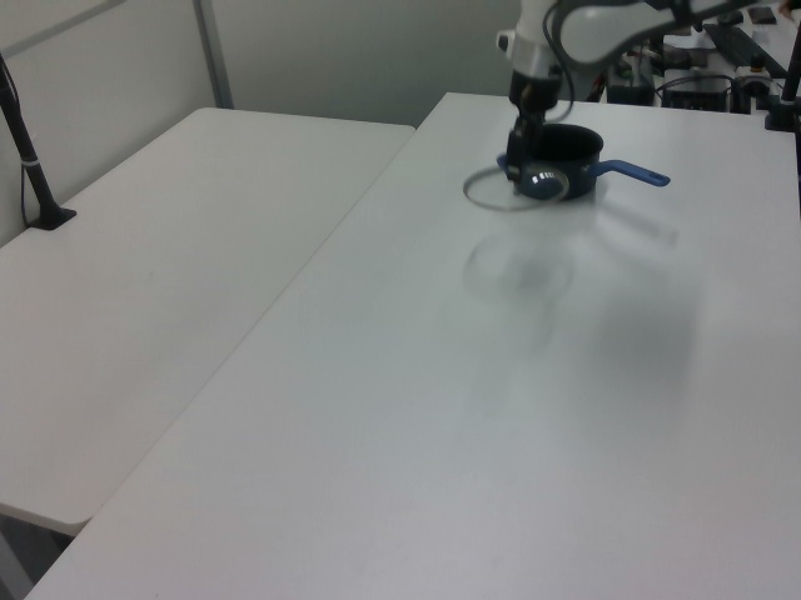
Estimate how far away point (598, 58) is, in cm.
95.7
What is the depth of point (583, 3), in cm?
93.7
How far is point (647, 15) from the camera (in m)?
0.911
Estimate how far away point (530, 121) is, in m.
1.145
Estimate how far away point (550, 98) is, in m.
1.128
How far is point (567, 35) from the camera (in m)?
0.955
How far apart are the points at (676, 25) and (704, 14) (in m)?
0.032
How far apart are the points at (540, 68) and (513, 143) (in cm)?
11.6
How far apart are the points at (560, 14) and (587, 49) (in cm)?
5.9
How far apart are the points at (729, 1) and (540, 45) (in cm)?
26.5
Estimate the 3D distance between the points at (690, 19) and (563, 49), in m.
0.152
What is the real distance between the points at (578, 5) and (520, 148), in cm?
25.2
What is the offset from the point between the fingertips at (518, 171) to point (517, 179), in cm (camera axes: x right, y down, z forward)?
-0.6, 1.7, -2.9
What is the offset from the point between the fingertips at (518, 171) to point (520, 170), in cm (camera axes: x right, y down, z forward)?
-0.4, 0.5, -3.9
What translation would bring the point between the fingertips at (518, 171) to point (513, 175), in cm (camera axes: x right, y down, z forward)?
-1.3, 1.2, -3.6
